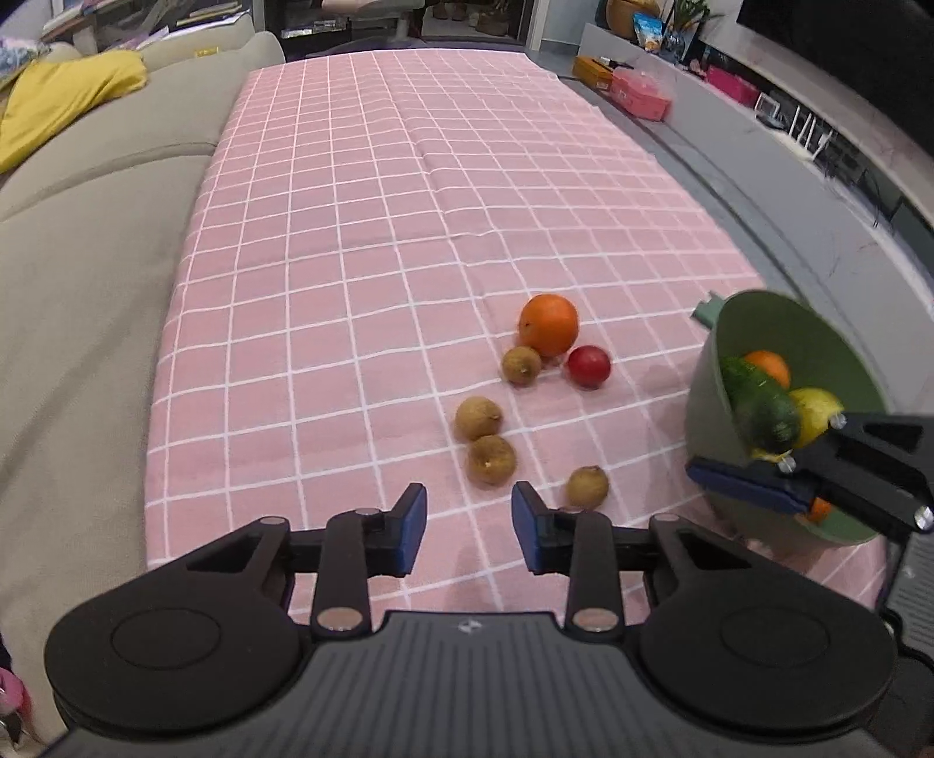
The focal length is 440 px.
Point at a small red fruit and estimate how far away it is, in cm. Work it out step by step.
Location: (589, 366)
Edges: (574, 385), (601, 348)
Size in pixels = sqrt((601 - 574)^2 + (385 - 348)^2) = 46 px
Real size: about 3.2 cm
Distance from the camera = focal length * real size / size in pixels = 440 * 3.2 / 46 = 30.6 cm
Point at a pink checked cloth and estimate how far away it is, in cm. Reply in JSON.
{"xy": [408, 203], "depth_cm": 39.8}
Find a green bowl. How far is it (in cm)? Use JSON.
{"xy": [706, 402], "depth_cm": 22.2}
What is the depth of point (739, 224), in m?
1.289
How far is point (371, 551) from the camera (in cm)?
9.7
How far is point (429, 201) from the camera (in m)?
0.403
